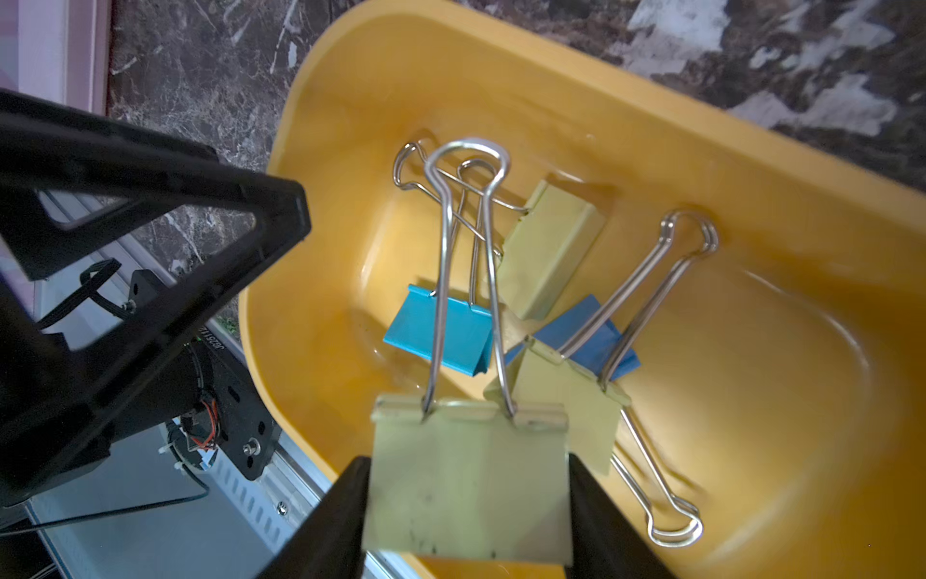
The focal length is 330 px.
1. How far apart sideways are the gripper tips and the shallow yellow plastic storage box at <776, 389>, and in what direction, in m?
Right 0.120 metres
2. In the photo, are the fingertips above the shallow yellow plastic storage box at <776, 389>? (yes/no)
No
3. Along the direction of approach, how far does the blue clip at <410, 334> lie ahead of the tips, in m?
Roughly 0.071 metres
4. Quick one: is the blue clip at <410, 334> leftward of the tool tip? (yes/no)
Yes
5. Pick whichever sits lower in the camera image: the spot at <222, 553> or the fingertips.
The spot at <222, 553>
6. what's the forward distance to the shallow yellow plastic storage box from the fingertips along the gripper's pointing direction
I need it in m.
Roughly 0.033 metres
